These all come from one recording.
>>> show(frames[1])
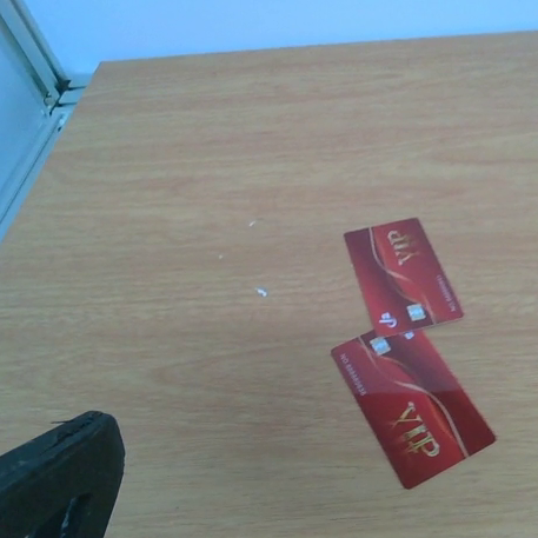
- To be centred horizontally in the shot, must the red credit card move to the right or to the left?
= left
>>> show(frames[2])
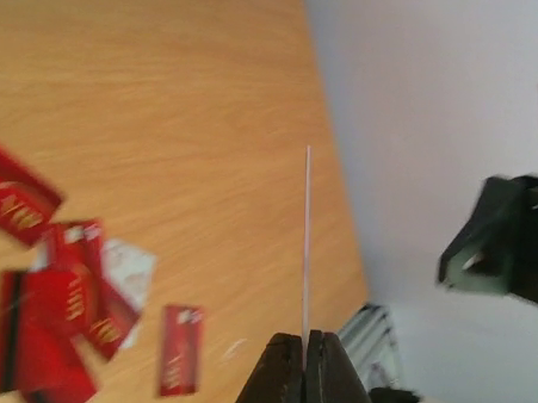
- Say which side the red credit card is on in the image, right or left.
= left
